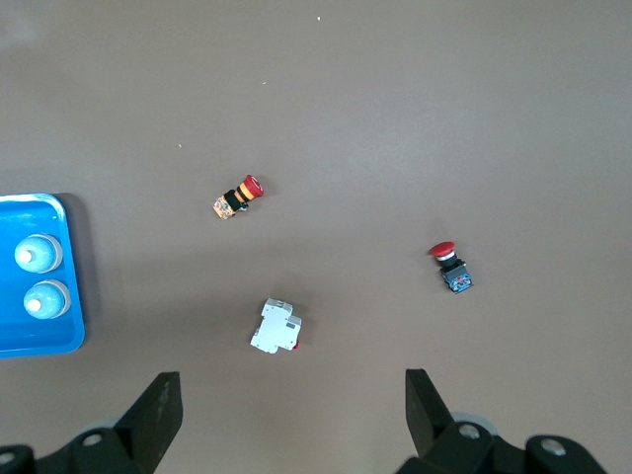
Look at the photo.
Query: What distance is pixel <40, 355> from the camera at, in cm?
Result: approximately 65.7 cm
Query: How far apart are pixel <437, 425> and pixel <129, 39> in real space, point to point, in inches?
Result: approximately 27.0 in
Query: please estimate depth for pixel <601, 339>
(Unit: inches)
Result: approximately 25.1 in
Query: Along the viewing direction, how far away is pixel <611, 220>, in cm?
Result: approximately 61.2 cm
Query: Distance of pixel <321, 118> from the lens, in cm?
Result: approximately 60.1 cm
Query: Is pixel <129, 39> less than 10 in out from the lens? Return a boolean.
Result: false
